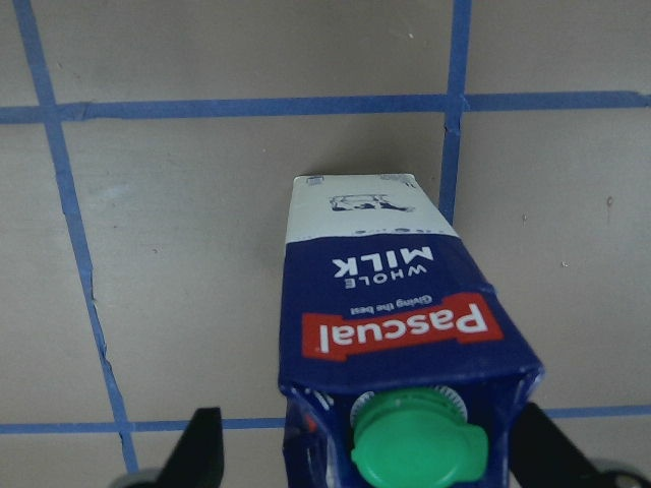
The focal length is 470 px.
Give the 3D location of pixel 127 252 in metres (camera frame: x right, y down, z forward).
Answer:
(-0.132, 0.006, 0.312)

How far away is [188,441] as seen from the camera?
123 millimetres

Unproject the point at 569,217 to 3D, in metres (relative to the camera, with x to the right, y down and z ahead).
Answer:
(0.156, -0.017, 0.306)

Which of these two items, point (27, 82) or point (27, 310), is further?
point (27, 310)

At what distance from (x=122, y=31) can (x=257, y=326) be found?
202 millimetres

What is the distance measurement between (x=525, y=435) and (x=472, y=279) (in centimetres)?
5.0

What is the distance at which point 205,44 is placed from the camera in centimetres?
26.3

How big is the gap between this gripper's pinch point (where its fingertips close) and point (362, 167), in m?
0.169

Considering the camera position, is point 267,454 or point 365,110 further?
point 267,454

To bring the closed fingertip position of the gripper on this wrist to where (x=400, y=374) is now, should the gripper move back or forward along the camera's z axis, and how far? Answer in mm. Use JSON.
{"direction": "back", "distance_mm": 32}

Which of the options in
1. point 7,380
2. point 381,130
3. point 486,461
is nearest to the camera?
point 486,461

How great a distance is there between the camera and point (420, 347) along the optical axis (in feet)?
0.445

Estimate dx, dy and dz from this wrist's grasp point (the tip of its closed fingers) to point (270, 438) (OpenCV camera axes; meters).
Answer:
(-0.058, 0.098, 0.218)

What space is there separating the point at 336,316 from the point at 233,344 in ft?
0.684

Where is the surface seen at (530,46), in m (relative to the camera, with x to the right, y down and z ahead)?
(0.114, -0.111, 0.265)

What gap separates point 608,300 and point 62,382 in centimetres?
40.2

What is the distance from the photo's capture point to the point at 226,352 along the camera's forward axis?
0.345m

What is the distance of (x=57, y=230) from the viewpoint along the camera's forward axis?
305 millimetres

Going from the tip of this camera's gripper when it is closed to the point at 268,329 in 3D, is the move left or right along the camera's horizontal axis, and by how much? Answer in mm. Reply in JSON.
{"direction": "left", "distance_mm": 54}

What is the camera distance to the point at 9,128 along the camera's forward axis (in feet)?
0.917

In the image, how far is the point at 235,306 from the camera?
0.330 m

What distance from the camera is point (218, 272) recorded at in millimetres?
319

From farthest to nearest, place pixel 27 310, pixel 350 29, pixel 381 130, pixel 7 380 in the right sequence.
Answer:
pixel 7 380 → pixel 27 310 → pixel 381 130 → pixel 350 29

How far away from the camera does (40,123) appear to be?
27.8cm

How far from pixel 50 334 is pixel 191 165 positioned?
0.551ft

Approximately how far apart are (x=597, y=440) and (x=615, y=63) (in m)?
0.293

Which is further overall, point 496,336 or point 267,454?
point 267,454
